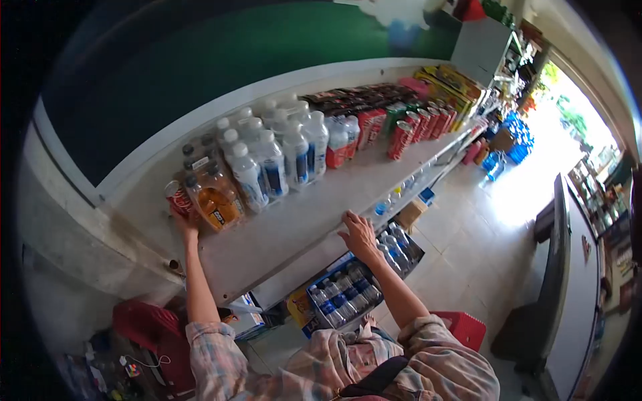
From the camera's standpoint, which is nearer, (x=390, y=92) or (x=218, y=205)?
(x=218, y=205)

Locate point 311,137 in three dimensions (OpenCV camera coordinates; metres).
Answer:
(-0.047, -0.189, 0.474)

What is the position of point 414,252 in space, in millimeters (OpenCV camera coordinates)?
(409, 189, 946)

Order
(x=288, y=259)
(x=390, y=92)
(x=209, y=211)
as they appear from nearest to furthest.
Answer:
(x=209, y=211), (x=288, y=259), (x=390, y=92)

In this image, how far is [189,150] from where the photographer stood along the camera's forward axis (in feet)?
1.245

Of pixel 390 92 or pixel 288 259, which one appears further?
pixel 390 92

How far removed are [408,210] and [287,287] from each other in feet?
3.021

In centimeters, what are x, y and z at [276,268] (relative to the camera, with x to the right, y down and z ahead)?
(-13.3, 13.2, 47.6)

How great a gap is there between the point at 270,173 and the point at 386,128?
492 millimetres

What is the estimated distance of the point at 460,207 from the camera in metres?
2.033

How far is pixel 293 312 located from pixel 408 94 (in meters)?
1.319

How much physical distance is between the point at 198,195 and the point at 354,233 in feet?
1.196

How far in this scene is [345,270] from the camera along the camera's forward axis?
0.888 metres

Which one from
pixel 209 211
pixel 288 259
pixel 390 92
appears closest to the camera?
pixel 209 211

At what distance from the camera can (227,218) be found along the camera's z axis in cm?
48.0

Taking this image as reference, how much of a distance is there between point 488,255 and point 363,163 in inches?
70.85

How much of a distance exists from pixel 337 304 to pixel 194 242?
60.1cm

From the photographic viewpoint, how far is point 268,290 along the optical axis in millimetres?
838

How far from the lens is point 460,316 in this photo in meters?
0.883

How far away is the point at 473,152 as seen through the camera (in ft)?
7.032

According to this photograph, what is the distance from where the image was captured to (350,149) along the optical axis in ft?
2.098

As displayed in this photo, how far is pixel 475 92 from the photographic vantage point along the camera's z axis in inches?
35.43
